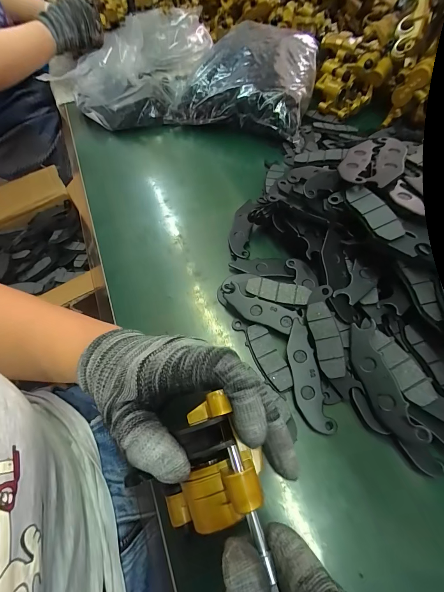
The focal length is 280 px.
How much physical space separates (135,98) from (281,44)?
0.265 metres

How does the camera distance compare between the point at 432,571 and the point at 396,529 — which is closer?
the point at 432,571

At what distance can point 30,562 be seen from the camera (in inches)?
5.35

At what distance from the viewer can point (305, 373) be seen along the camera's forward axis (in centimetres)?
26.6

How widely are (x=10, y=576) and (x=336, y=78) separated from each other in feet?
2.186

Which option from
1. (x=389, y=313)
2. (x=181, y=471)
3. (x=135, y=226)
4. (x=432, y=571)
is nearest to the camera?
(x=181, y=471)

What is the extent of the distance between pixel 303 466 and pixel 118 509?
0.156m

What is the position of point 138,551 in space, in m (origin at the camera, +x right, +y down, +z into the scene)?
(-0.066, 0.202, 0.219)

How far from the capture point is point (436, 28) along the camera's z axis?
0.408 m

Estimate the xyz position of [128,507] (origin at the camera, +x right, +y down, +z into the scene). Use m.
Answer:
(-0.077, 0.174, 0.228)

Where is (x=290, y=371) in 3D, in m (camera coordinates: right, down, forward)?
(0.067, 0.074, 0.271)

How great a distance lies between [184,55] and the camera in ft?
1.533

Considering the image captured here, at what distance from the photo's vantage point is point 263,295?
0.303m

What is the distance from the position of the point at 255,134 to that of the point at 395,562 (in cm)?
93.3

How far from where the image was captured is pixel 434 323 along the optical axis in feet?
0.763

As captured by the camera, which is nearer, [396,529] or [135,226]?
[135,226]

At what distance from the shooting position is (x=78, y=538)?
0.185m

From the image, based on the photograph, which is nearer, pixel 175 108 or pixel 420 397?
pixel 420 397

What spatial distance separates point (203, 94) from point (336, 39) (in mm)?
273

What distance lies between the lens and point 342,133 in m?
0.430

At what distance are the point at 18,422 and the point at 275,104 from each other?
19.56 inches

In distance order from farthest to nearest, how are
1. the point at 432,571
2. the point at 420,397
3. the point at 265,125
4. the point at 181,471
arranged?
the point at 432,571 → the point at 265,125 → the point at 420,397 → the point at 181,471

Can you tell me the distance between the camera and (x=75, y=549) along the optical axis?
0.586ft
